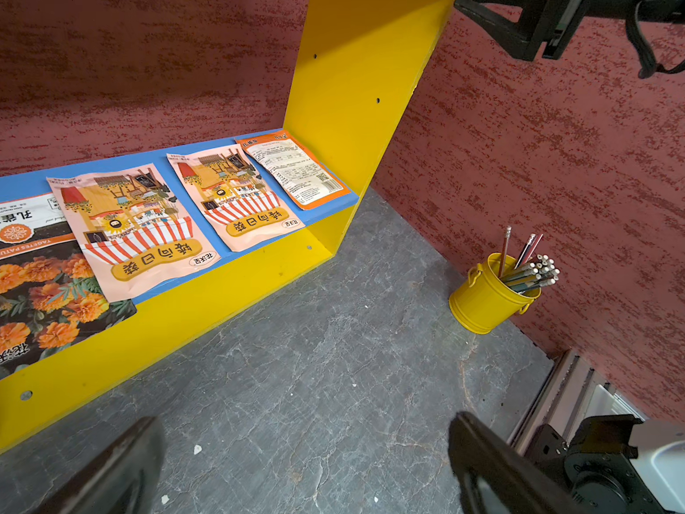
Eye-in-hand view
how much further does the gripper need to advance to be level with the orange-edged bag at pixel (x=306, y=180)
In mm, please.
Answer: 398 millimeters
How far must the arm move sideways so the gripper is aligned with the orange-edged bag at pixel (x=306, y=180)? In mm, please.
Answer: Right by 3 millimeters
